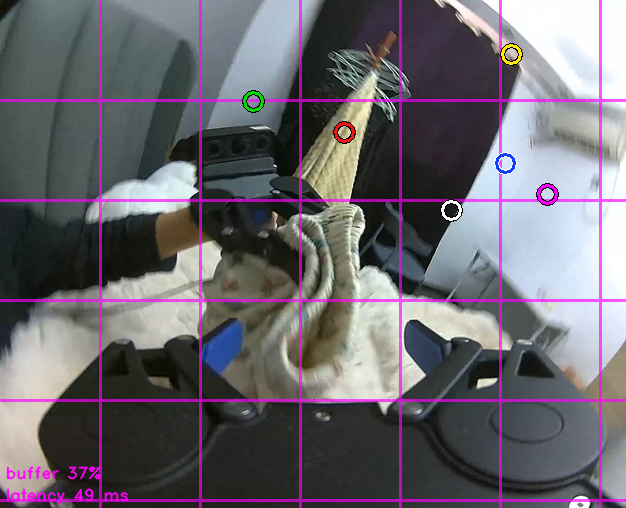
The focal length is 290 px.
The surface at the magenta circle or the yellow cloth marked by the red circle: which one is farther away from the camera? The surface at the magenta circle.
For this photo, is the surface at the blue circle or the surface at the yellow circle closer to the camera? The surface at the yellow circle.
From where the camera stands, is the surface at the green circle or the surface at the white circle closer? The surface at the green circle.
